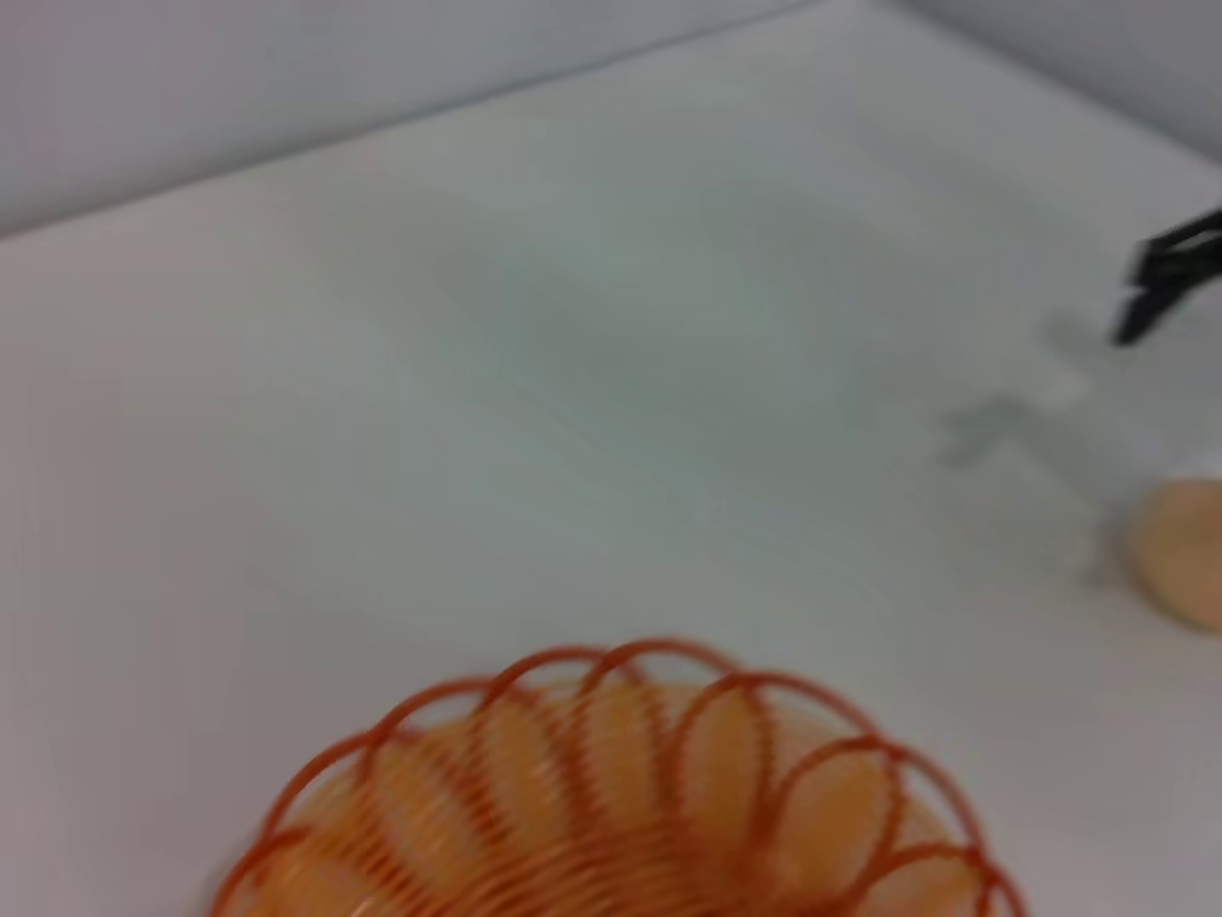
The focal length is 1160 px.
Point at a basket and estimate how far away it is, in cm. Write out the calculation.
Position in the image: (613, 788)
Opposite edges: (294, 778), (948, 778)
Size in the image = 948 − 294 = 654 px
Physical size ≈ 19.1 cm
Distance = focal length × physical size ÷ size in the image = 1160 × 19.1 ÷ 654 = 33.9 cm
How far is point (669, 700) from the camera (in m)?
0.34
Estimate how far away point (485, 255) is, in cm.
50.8
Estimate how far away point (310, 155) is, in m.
0.53
